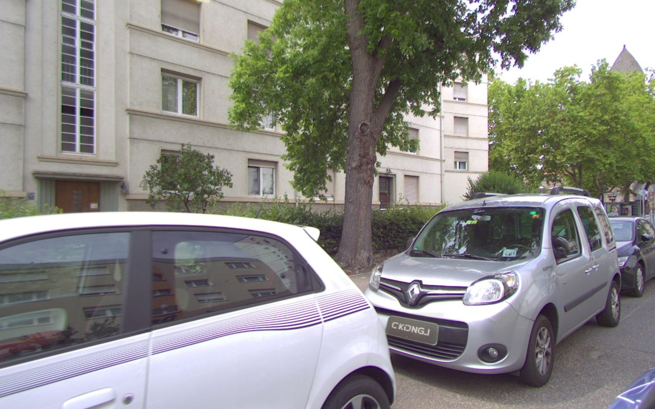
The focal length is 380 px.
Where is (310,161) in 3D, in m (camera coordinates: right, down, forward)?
(-0.49, -1.18, 10.81)

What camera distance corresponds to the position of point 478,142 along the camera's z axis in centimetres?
3525

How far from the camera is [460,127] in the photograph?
34323 millimetres

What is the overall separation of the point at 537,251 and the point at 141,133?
45.3 feet

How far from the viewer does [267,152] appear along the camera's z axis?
17417 mm

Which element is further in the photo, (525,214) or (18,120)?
(18,120)

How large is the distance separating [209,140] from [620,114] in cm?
4311

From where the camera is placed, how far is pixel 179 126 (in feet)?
48.7

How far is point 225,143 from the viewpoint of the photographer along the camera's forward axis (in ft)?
52.9

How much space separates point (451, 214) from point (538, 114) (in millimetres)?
40723

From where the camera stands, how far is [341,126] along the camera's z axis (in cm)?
1156

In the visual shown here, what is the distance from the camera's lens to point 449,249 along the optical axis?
4.30 meters

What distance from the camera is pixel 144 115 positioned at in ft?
45.9

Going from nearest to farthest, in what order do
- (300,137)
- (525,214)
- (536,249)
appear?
(536,249) < (525,214) < (300,137)

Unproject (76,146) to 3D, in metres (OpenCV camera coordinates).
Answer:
(-8.59, -1.90, 12.99)

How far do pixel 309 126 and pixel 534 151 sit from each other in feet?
139

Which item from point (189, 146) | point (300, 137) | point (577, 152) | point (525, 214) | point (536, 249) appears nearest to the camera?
point (536, 249)

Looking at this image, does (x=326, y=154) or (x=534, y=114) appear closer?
(x=326, y=154)

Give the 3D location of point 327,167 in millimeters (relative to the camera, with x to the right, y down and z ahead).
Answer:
(-16, -1031, 11029)

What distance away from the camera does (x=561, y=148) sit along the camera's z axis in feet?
127

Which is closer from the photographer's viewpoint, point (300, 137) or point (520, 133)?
point (300, 137)

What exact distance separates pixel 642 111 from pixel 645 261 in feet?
171

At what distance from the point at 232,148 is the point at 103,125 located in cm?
484
